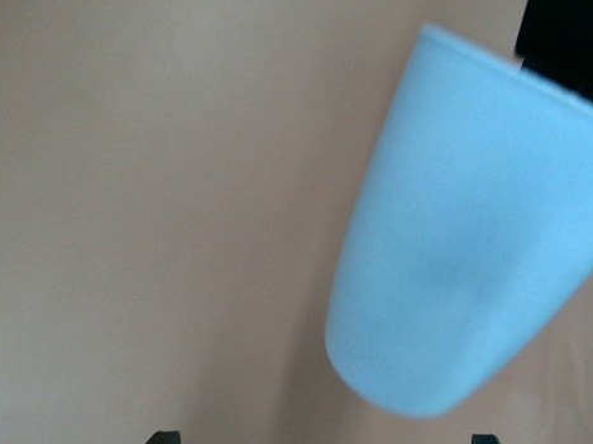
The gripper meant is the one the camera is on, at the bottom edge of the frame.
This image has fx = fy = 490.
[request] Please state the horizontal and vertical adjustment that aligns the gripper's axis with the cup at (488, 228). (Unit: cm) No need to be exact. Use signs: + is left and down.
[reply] (-6, -7)
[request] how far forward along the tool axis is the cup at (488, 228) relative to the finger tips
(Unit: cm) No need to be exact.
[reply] 4
